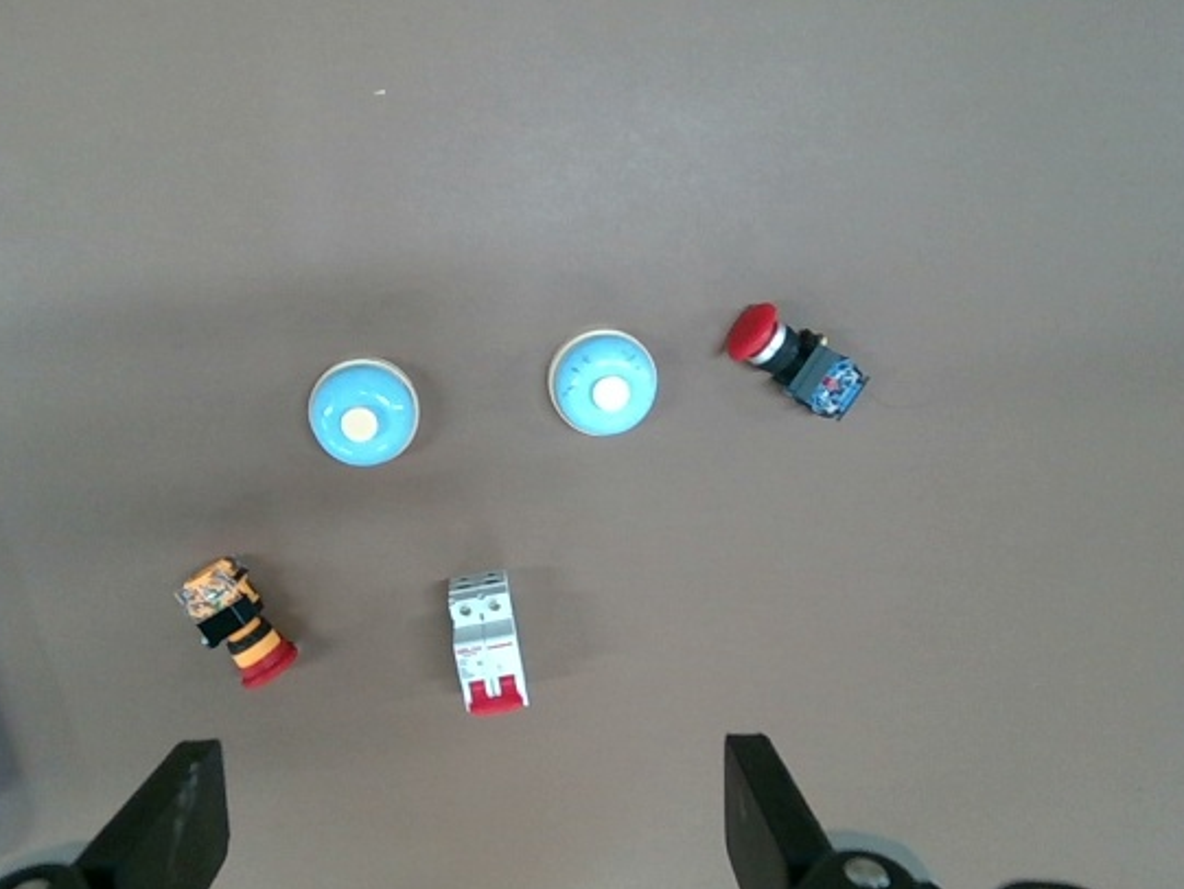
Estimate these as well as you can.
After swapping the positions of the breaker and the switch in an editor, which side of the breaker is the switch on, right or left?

Right.

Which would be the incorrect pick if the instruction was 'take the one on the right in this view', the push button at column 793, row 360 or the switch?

The switch.

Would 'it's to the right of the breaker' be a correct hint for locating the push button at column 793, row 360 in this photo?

Yes.

